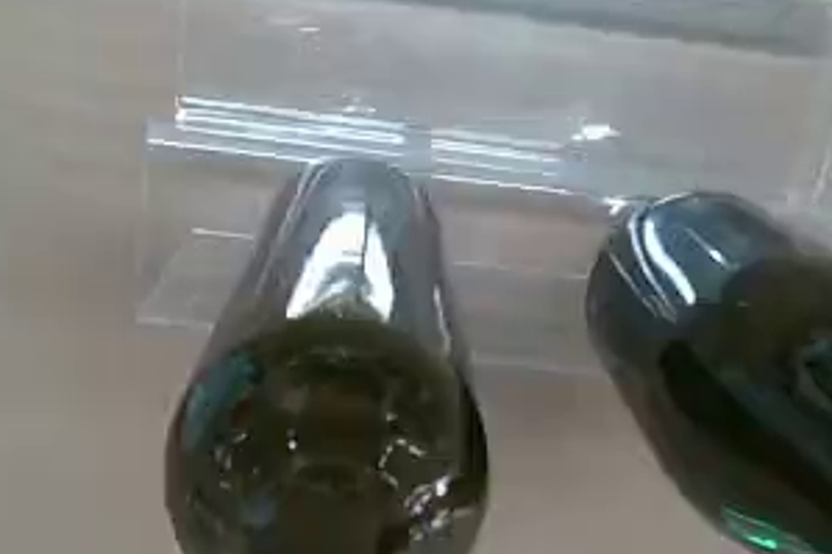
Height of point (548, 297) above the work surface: 0 millimetres.
